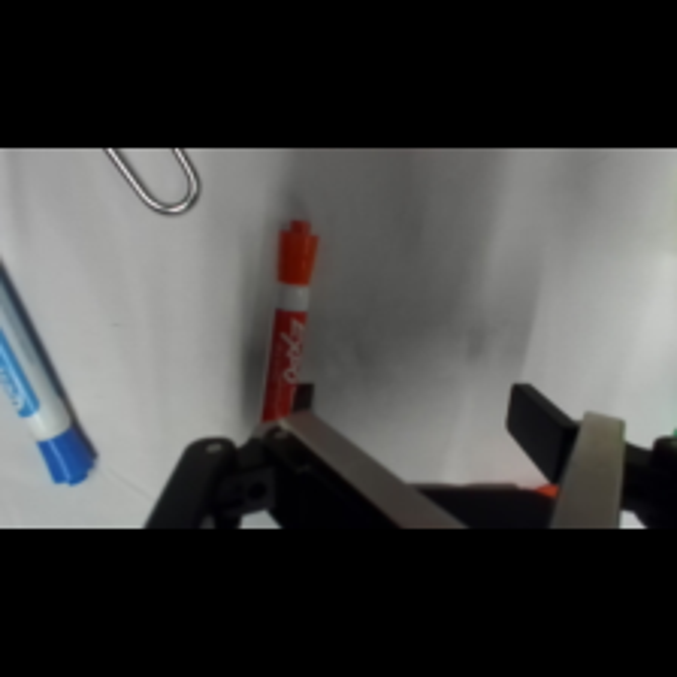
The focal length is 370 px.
Q: In this photo, does the white table located at (454, 258) lie less than 10 centimeters from the point the shot was taken from?
A: No
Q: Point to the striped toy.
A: Not in view
Q: Point to a blue pen.
A: (34, 394)
Q: Guess how far the surface at (276, 213) is from the lens. Give it in cm. Leave out the unit.
A: 17.5
